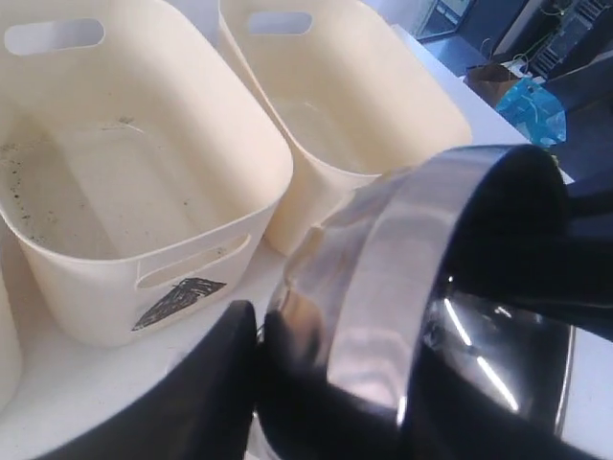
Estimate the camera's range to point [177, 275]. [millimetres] 320 millimetres, roughly.
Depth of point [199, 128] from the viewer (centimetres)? It's about 42.9 centimetres away.
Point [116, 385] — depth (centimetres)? Estimated at 34.5 centimetres.
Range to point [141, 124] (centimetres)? Depth: 49.1 centimetres.
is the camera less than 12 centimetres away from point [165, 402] yep
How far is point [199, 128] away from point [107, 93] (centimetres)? Approximately 11.1 centimetres.
